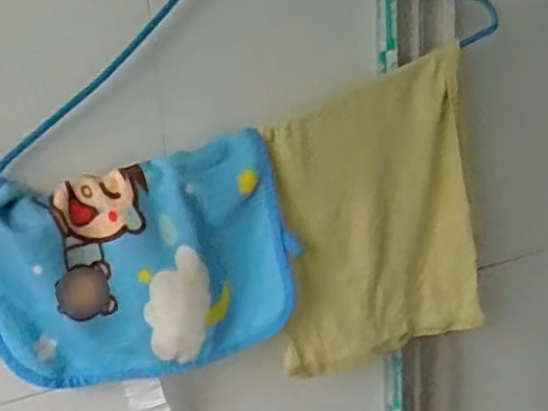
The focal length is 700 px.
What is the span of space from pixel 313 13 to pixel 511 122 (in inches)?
30.06

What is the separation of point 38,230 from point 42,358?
4.09 inches

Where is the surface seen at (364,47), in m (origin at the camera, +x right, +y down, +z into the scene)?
(0.083, -0.142, 0.646)

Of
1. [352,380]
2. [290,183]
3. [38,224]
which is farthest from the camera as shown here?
[352,380]

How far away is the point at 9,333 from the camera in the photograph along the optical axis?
0.513 metres

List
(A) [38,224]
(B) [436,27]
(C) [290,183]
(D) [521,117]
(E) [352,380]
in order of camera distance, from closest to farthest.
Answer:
1. (A) [38,224]
2. (C) [290,183]
3. (B) [436,27]
4. (E) [352,380]
5. (D) [521,117]

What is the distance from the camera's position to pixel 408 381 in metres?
0.712

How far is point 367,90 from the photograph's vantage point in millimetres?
599

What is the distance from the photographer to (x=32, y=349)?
0.522 m

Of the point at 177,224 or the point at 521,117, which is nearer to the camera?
the point at 177,224

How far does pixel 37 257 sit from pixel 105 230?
4.9 cm

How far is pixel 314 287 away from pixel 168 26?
0.242 meters

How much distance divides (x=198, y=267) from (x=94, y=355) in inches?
4.00

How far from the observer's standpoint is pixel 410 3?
0.644 metres

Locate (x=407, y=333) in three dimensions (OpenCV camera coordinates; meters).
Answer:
(0.130, 0.124, 0.663)

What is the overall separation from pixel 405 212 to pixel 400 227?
0.049 feet

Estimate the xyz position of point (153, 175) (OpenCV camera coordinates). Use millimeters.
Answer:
(-86, -20, 522)

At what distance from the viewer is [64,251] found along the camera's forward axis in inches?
19.64

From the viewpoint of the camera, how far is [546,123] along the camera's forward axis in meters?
1.230

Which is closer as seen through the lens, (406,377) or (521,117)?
(406,377)

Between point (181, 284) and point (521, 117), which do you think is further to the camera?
point (521, 117)

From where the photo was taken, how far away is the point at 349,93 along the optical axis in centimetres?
59.7

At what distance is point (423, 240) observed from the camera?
653 millimetres
